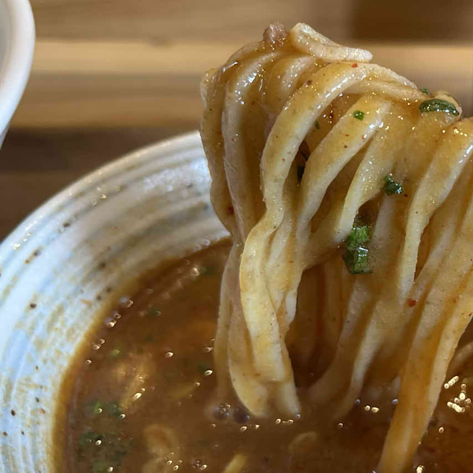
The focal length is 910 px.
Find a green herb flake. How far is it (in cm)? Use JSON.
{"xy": [357, 250], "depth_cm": 19.5}
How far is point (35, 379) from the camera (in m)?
0.219
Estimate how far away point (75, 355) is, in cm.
23.5
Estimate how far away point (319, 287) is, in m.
0.221
